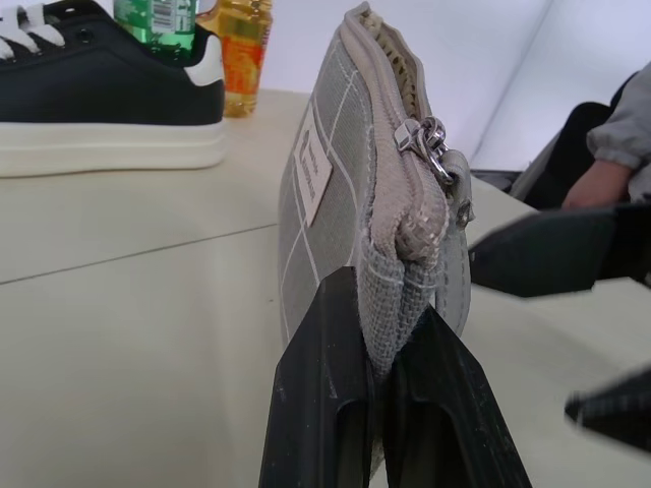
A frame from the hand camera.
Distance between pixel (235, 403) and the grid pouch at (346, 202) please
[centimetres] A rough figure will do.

Around 11 cm.

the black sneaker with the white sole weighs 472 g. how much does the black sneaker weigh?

the black sneaker weighs 472 g.

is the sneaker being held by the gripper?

no, it's on the table

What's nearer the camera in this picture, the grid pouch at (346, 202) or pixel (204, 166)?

The grid pouch at (346, 202) is the nearer one.

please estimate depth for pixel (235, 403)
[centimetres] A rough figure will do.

Approximately 18 cm.

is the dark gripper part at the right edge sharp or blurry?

blurry

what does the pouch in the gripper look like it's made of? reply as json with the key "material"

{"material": "woven fabric"}

